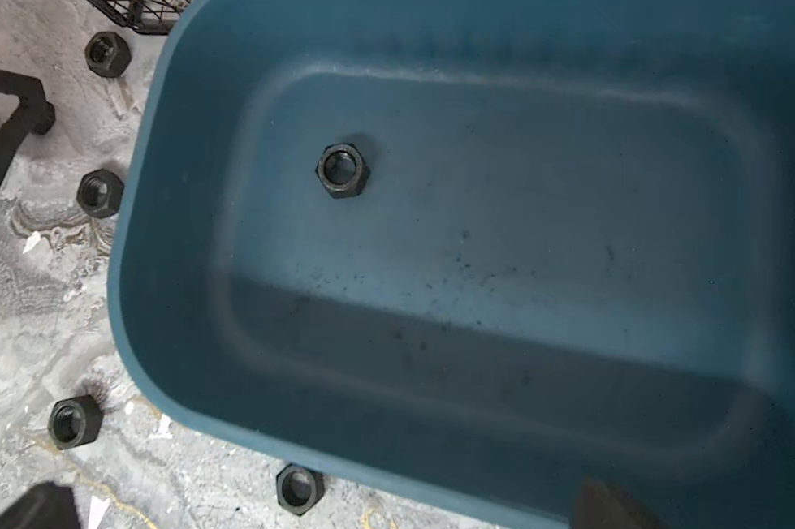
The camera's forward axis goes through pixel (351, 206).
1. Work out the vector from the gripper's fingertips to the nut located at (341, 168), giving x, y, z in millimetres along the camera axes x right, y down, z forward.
(4, -65, 159)
